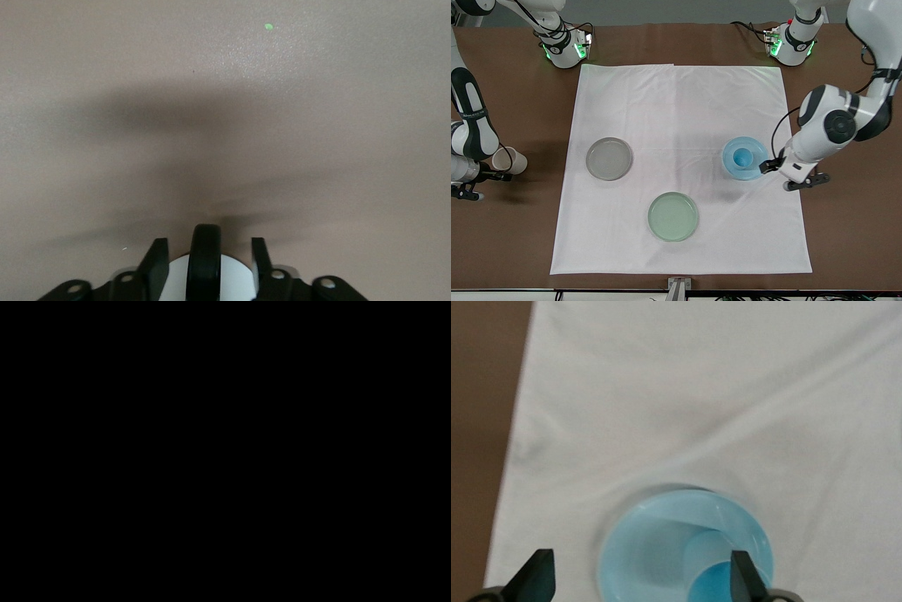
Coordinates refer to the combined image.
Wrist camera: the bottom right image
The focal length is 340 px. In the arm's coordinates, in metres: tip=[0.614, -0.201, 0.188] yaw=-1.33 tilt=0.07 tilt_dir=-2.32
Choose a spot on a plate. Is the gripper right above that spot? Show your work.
Plate: pixel (643, 580)
Spot straight below the gripper: (645, 479)
Gap right in the image ~ -0.007 m
Gap up in the image ~ -0.112 m
Image right, in the arm's axes = (cos(yaw), sin(yaw)) = (cos(-1.33), sin(-1.33)) = (0.238, -0.971)
Image up, in the arm's axes = (-sin(yaw), cos(yaw)) = (0.971, 0.238)
Move = gap right * image right + gap up * image up = -0.007 * (0.238, -0.971) + (-0.112) * (0.971, 0.238) = (-0.110, -0.020) m
Target = tip + move = (0.614, -0.201) + (-0.110, -0.020) = (0.504, -0.221) m
Distance to move = sqrt((-0.110)**2 + (-0.020)**2) = 0.112 m
Lined up (within 0.02 m)? 0.112 >= 0.02, so no
